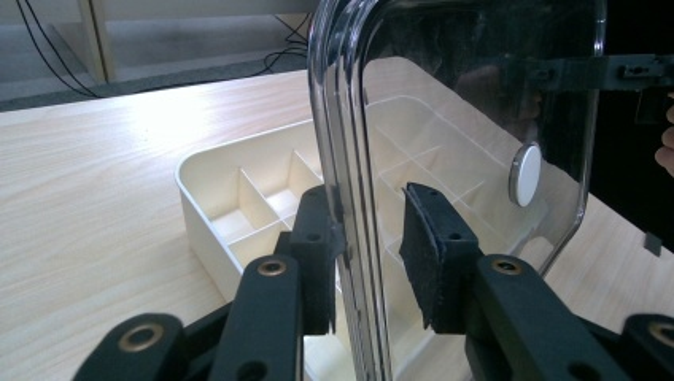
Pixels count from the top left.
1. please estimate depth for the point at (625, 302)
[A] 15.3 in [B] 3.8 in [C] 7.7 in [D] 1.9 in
[A]
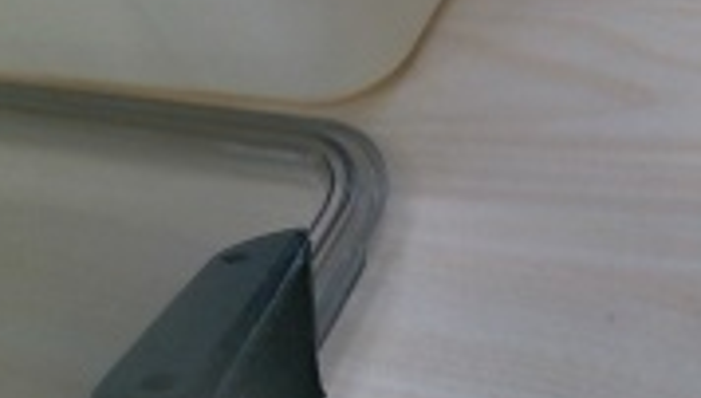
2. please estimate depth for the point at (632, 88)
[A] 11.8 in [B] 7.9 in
[B]
